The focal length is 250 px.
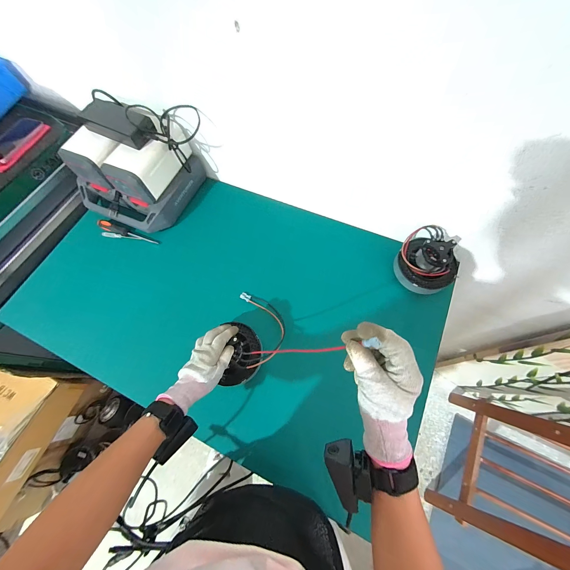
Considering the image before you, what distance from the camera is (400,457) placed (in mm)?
256

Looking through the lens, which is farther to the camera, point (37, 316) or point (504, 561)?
point (504, 561)

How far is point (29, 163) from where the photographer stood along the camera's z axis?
643mm

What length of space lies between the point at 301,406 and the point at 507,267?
0.564 metres

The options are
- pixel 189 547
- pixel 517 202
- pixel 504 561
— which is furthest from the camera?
pixel 504 561

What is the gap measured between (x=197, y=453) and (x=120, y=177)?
3.838ft

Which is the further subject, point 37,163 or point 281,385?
point 37,163

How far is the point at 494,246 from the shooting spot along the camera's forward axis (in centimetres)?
54.3

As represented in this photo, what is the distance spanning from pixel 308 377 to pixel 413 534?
30.1cm

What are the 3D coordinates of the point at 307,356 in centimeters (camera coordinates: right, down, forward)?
(4.8, 15.6, 55.1)

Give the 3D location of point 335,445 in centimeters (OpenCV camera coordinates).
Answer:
(5.6, 17.9, 28.3)

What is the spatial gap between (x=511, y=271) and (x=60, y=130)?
1202mm

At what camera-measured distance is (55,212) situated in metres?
0.741

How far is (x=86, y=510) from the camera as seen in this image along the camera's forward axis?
258mm

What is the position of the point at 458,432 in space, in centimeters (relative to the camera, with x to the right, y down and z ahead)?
(76.9, 65.5, 112.6)

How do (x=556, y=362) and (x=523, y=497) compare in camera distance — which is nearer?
(x=556, y=362)

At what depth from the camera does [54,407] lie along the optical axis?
91.7 centimetres

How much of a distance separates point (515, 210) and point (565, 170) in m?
0.088

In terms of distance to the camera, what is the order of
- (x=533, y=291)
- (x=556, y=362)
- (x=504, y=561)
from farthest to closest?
(x=504, y=561), (x=556, y=362), (x=533, y=291)

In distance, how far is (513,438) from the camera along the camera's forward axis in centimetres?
115.5

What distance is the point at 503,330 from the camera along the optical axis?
0.818 metres

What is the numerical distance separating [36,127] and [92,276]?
449 mm

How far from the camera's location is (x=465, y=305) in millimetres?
782
